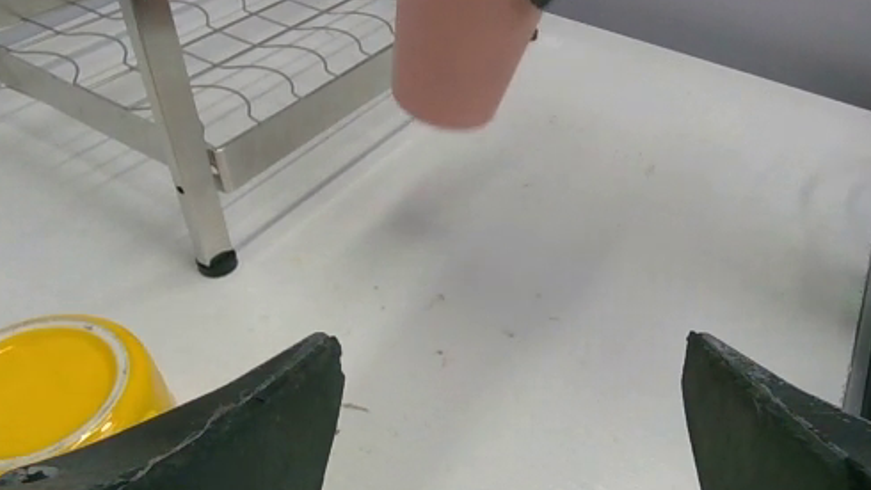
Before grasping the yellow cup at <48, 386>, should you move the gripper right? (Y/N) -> N
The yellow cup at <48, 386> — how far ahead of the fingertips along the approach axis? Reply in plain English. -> Along where the gripper points, the separation between its tips and the yellow cup at <48, 386> is 4.9 cm.
